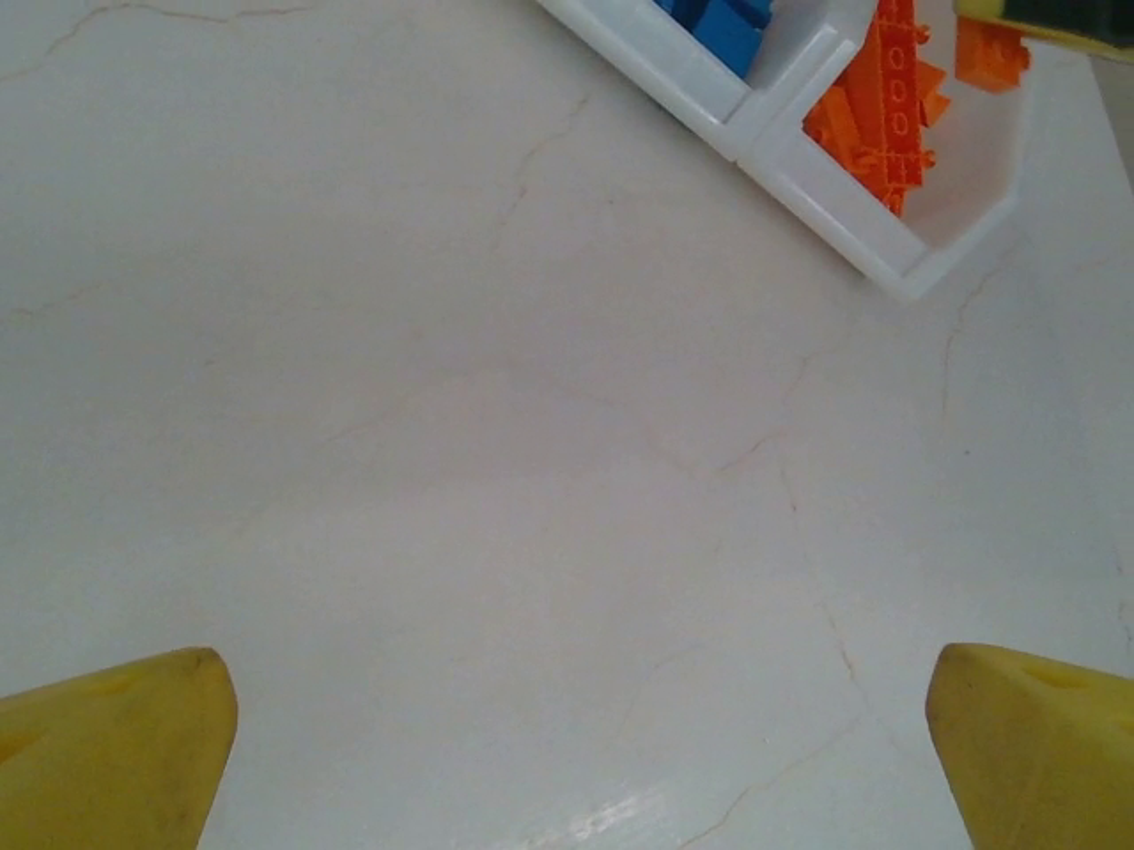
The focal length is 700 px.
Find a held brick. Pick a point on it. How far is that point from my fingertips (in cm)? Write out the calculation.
Where the fingertips would meet: at (579, 683), depth ≈ 9.4 cm
Held brick: at (987, 54), depth ≈ 26.0 cm
Ahead = object depth − fingertip depth = 26.0 − 9.4 = 16.6 cm
Right of the fingertips ≈ 15.7 cm
Down from the fingertips ≈ -17.4 cm
Distance = √(ahead² + right² + down²) = √(16.6² + 15.7² + (-17.4)²) = 28.7 cm
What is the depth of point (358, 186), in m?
0.264
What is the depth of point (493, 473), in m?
0.263
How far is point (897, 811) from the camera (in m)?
0.315
